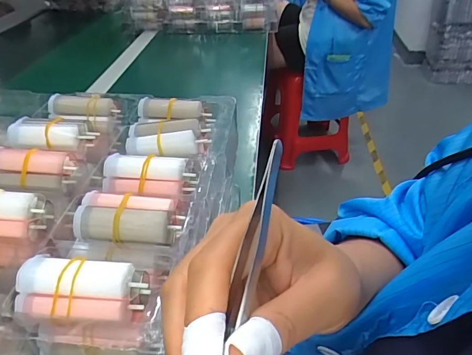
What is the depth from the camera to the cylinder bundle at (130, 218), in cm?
26.2
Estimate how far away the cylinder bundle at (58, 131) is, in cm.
35.1
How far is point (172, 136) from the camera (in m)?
0.321
